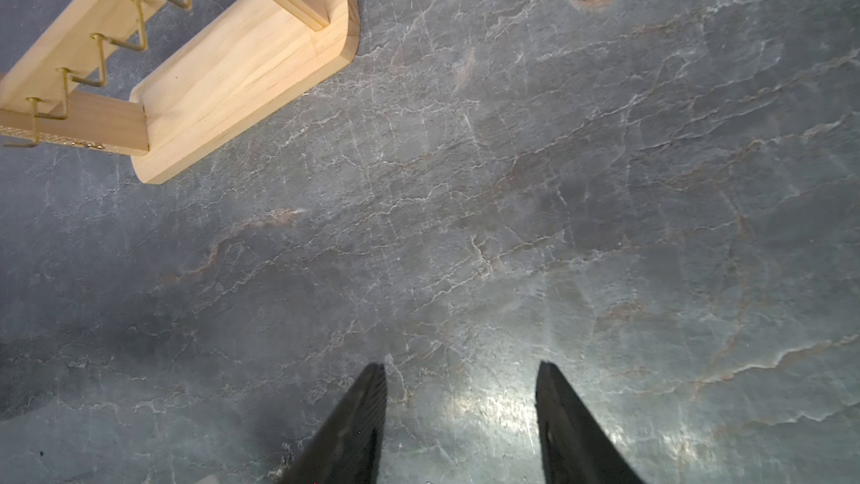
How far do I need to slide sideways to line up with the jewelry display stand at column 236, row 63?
Left by 171 mm.
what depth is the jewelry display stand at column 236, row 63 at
About 253 mm.
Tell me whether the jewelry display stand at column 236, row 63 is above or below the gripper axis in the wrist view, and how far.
Up by 59 mm.
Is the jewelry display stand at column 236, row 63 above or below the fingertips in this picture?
Above.
